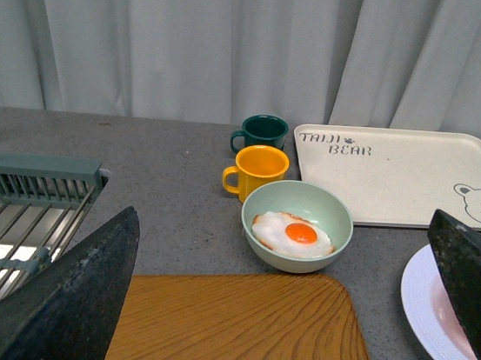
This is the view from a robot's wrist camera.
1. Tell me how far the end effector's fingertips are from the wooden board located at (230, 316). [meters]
around 0.292 meters
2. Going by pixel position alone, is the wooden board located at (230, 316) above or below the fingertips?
below
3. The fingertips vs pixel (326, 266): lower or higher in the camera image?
higher
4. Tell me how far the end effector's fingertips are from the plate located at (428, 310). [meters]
around 0.349 meters
